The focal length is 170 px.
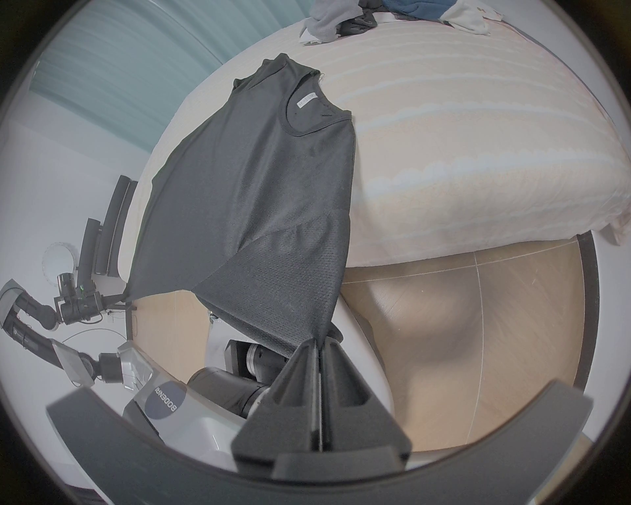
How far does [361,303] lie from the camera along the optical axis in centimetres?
52.5

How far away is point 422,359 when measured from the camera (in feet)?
1.34

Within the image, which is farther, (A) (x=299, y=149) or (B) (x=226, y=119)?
(B) (x=226, y=119)

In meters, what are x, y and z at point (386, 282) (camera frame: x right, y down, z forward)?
(0.227, 0.095, 0.509)

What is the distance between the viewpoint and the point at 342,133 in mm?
160

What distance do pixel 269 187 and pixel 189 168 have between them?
28.4cm

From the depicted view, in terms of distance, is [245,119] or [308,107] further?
[245,119]

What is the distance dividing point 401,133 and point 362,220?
3.90 inches

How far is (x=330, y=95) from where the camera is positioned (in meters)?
0.19

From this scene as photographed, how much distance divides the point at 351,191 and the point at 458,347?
0.56m

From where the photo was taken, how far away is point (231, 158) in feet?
0.76

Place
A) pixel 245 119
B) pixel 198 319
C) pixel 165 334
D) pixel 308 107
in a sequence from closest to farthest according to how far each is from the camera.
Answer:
pixel 308 107, pixel 245 119, pixel 198 319, pixel 165 334

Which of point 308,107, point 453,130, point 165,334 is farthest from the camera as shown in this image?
point 165,334

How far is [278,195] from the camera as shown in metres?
0.18

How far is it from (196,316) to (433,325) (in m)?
1.14

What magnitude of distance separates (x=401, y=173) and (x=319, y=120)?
12.1 centimetres

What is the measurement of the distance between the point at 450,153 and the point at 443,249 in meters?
0.14

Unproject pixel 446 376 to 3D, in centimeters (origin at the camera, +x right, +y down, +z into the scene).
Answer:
(39.0, 36.8, 35.6)

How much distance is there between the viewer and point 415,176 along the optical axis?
5.19 inches

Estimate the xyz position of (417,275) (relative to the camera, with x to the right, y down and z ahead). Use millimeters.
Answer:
(317, 70, 477)

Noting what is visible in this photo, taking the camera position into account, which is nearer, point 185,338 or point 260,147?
point 260,147

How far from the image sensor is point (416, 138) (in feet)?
0.43

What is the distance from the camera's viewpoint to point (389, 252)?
0.722ft
